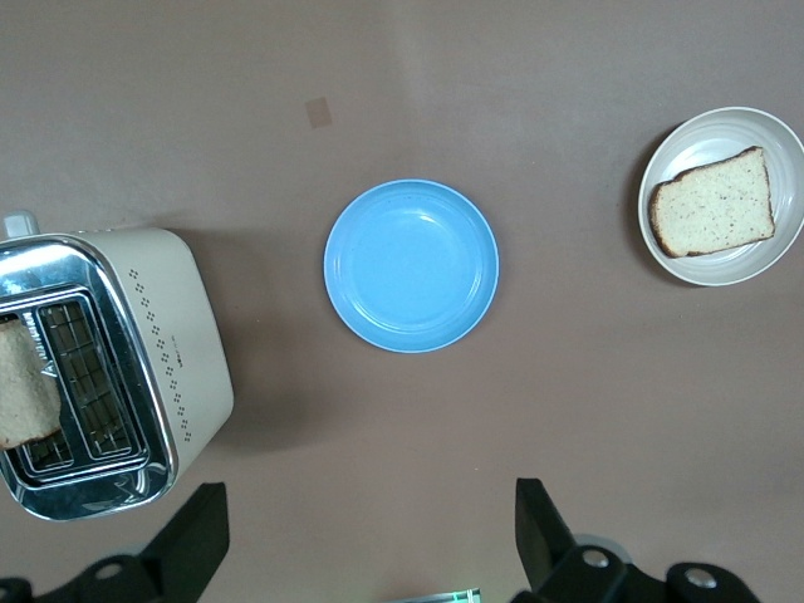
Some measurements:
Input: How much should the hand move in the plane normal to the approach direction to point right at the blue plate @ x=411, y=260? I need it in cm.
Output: Right: 1.6 cm, up: 8.0 cm
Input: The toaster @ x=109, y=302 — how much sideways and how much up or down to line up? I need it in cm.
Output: Left: 23.2 cm, up: 4.6 cm
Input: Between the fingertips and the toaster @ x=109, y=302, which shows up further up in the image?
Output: The toaster @ x=109, y=302
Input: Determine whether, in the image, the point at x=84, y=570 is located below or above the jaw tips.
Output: Below
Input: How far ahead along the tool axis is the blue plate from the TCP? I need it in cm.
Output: 41.3 cm
